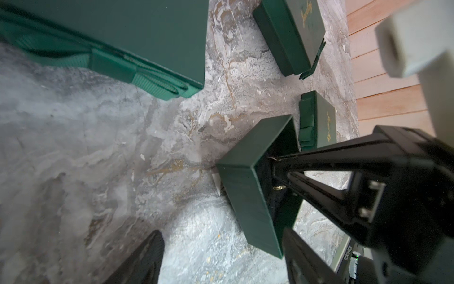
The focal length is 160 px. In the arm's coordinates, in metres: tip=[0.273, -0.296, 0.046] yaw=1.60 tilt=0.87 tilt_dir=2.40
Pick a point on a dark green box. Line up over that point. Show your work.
Dark green box: at (137, 40)
Where the gripper would land: (196, 221)
Offset right in the picture ≈ -0.051 m
Offset up in the picture ≈ 0.088 m
Picture right, in the arm's axes = (cos(yaw), sin(yaw)) = (cos(1.60), sin(1.60)) = (-0.029, 1.000)
Picture up, in the arm's axes = (-sin(yaw), cos(yaw)) = (-1.000, -0.029)
Move = offset right × picture right + offset up × picture up = -0.051 × (-0.029, 1.000) + 0.088 × (-1.000, -0.029) = (-0.087, -0.054) m
Goal = tip + move = (0.273, -0.296) + (-0.087, -0.054) = (0.186, -0.350) m
Length of the move = √((-0.087)² + (-0.054)²) = 0.102 m
Already lined up (within 0.02 m)? 0.102 ≥ 0.02, so no
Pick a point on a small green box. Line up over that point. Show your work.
Small green box: at (317, 111)
Where the gripper would land: (196, 221)
Offset right in the picture ≈ 0.176 m
Offset up in the picture ≈ 0.108 m
Picture right, in the arm's axes = (cos(yaw), sin(yaw)) = (cos(1.60), sin(1.60)) = (-0.029, 1.000)
Picture up, in the arm's axes = (-sin(yaw), cos(yaw)) = (-1.000, -0.029)
Move = offset right × picture right + offset up × picture up = 0.176 × (-0.029, 1.000) + 0.108 × (-1.000, -0.029) = (-0.113, 0.173) m
Goal = tip + move = (0.273, -0.296) + (-0.113, 0.173) = (0.160, -0.123) m
Length of the move = √((-0.113)² + 0.173²) = 0.207 m
Already lined up (within 0.02 m)? 0.207 ≥ 0.02, so no
